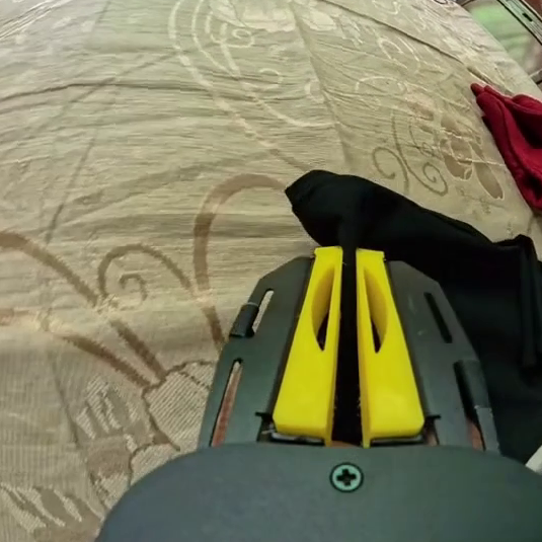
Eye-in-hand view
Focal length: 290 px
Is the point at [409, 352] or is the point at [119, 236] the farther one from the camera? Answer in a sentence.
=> I think the point at [119, 236].
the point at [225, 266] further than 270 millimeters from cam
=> Nope.
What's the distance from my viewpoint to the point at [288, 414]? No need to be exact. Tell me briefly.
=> Estimated at 66 millimeters.
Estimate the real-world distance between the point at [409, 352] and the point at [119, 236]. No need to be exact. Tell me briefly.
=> Around 189 millimeters.
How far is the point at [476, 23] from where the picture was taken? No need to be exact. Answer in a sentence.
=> It's about 827 millimeters away.
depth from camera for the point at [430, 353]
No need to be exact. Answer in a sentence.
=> It's about 71 millimeters away.
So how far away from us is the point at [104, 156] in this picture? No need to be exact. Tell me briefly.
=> Around 199 millimeters.
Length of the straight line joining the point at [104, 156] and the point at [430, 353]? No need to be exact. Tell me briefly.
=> Close to 245 millimeters.
